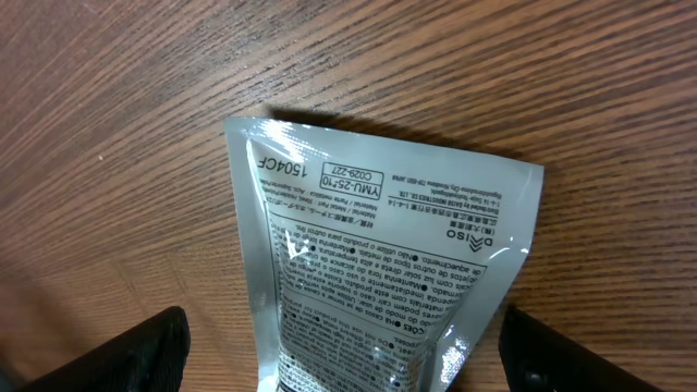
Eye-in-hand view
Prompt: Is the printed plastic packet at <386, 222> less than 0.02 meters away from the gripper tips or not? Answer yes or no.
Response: No.

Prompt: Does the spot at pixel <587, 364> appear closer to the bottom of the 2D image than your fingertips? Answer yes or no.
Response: Yes.

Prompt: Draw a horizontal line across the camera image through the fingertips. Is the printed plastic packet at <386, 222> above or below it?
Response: Above.

